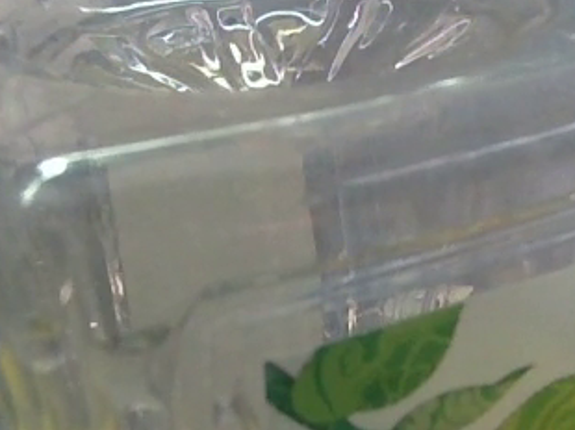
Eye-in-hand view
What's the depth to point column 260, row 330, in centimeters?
The camera is 5.6 centimeters from point column 260, row 330.
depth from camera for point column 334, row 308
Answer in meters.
0.057 meters.
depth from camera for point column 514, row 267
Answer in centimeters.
The depth is 6.1 centimeters.
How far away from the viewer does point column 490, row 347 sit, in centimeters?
6.0 centimeters from the camera.
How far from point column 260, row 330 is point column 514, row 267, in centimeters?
Around 2.2 centimeters, point to point.
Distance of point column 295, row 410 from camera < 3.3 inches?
yes
